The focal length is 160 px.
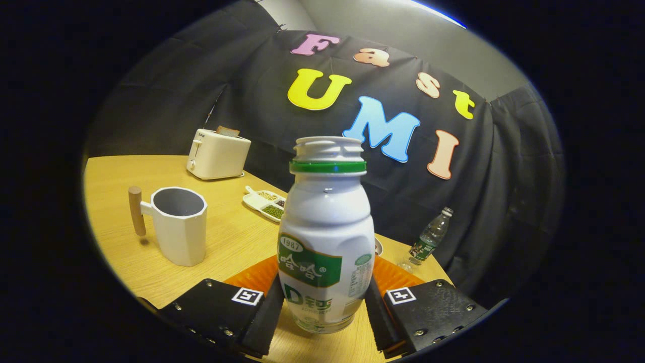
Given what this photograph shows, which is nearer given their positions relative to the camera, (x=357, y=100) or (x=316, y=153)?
(x=316, y=153)

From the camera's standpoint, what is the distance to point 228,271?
175 mm

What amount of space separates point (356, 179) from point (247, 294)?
91 millimetres

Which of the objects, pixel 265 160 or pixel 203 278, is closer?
pixel 203 278

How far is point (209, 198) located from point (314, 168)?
0.414m

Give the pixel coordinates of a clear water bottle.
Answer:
[429, 236]

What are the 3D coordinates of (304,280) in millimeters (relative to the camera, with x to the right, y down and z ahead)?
(-12, 57, 75)

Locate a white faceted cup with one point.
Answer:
(180,229)

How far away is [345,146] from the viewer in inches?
2.97

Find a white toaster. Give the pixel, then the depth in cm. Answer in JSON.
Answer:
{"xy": [217, 154], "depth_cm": 42.4}

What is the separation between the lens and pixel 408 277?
0.087 meters

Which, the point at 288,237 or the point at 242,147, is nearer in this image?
the point at 288,237

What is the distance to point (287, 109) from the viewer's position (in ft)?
2.455

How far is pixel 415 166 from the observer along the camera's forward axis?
0.704 m

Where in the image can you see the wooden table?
[121,242]

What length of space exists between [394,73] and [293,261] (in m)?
1.084

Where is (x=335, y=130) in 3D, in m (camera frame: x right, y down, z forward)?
(0.043, -0.311, 0.732)

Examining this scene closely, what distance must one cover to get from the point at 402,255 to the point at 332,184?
1.734 ft

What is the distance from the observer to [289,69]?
28.70 inches

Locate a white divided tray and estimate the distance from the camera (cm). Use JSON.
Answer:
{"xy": [264, 201], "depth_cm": 46.2}

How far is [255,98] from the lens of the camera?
0.761 m

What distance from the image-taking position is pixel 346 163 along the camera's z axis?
0.073 meters

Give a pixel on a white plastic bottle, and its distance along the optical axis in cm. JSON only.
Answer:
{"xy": [326, 222], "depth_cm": 7.1}
